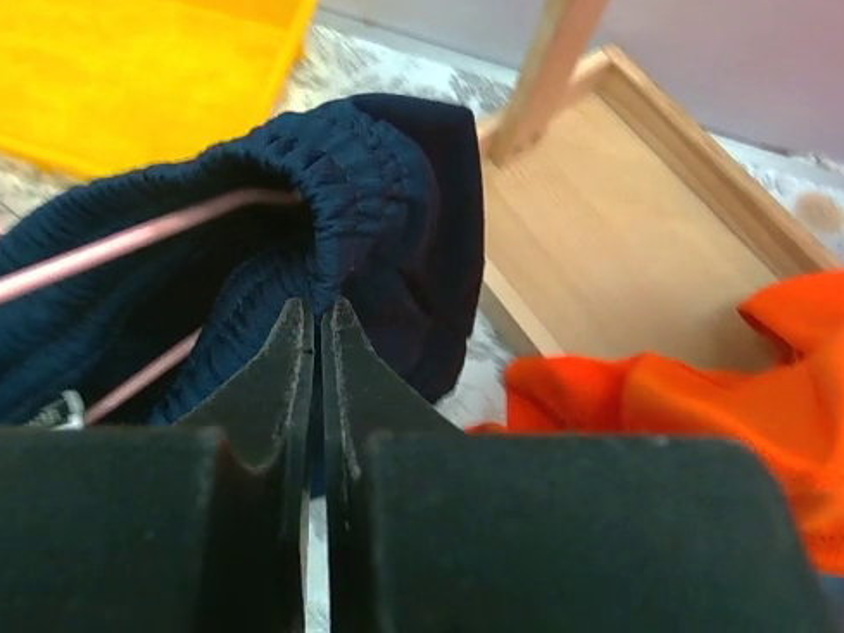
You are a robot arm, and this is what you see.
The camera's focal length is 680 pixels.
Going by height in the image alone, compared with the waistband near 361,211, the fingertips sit lower.
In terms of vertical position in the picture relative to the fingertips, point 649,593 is further down.
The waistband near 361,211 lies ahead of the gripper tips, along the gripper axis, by 2.6 centimetres.
